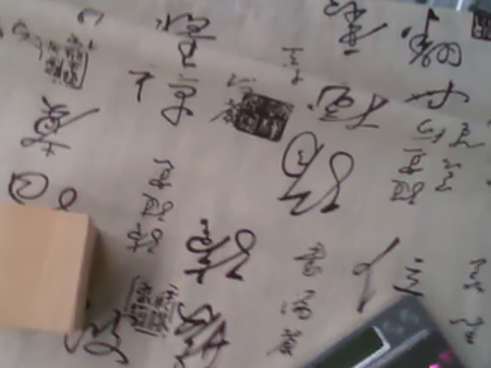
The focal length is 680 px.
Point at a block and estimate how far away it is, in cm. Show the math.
Pixel: (30, 244)
Endpoints: (15, 326), (34, 206)
Apparent span = sqrt((34 - 15)**2 + (326 - 206)**2) = 121 px
Real span ~ 6.0 cm
Distance = focal length * real span / apparent span = 680 * 6.0 / 121 = 33.7 cm
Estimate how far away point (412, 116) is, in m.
0.383
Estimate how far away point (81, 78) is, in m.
0.404
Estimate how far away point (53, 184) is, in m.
0.396
